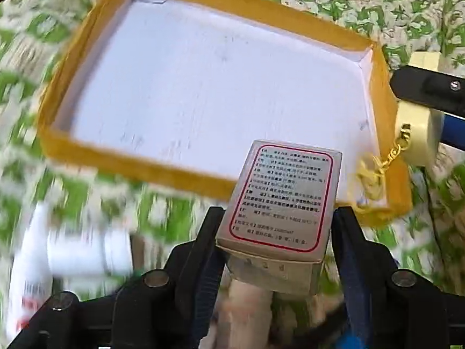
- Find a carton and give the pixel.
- (x=283, y=208)
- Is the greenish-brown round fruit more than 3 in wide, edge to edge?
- Not visible
